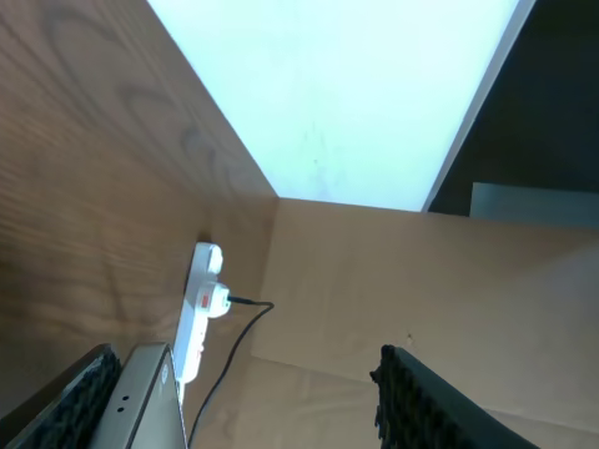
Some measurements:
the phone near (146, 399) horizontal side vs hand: Left
